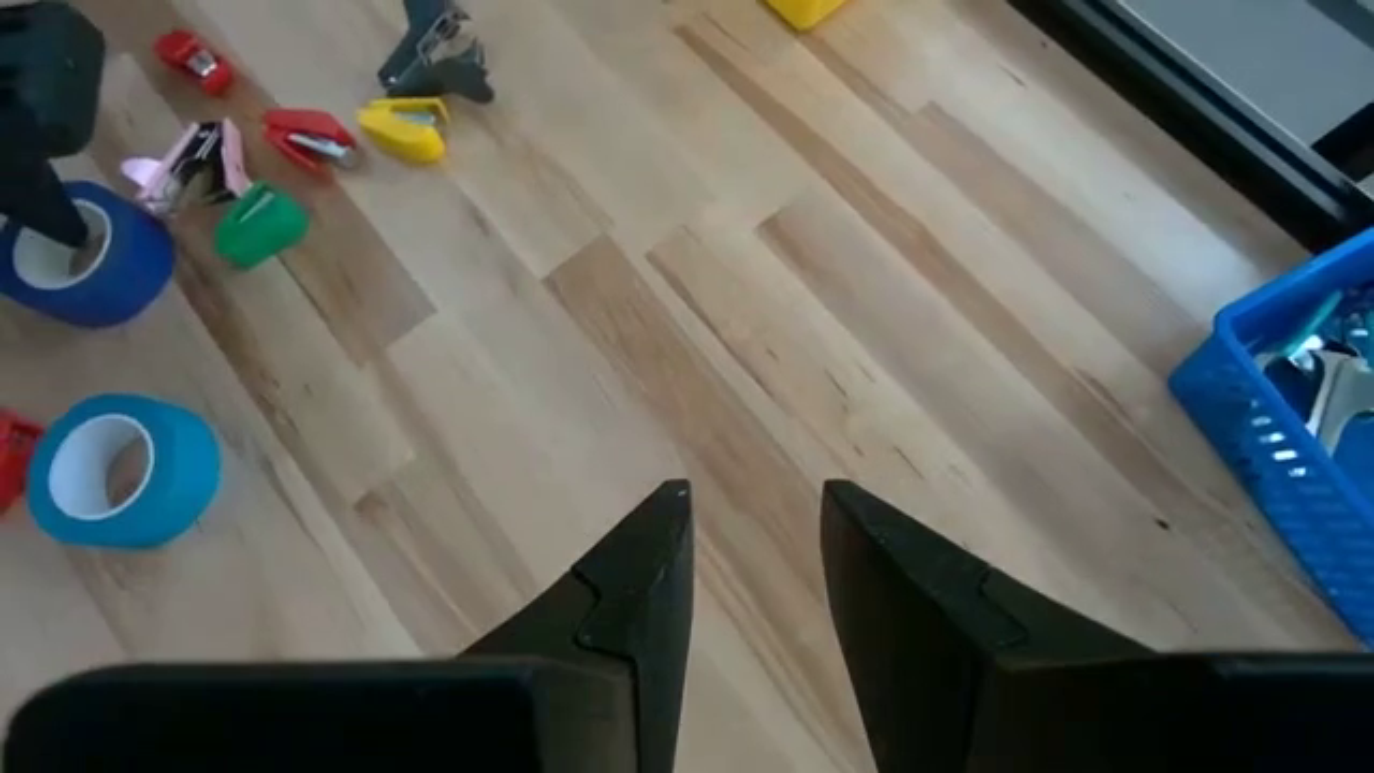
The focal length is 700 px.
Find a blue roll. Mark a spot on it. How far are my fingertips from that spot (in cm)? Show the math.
Where the fingertips would meet: pixel (767, 506), depth ≈ 10.9 cm
Blue roll: pixel (117, 419), depth ≈ 28.4 cm
Forward = object depth - fingertip depth = 28.4 - 10.9 = 17.5 cm
Right of the fingertips ≈ -25.3 cm
Down from the fingertips ≈ -0.5 cm
Distance = √(forward² + right² + down²) = √(17.5² + (-25.3)² + (-0.5)²) = 30.8 cm
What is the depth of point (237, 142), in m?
0.332
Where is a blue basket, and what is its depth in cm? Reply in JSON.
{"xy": [1310, 486], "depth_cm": 24.5}
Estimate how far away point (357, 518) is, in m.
0.291
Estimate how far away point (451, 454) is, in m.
0.298
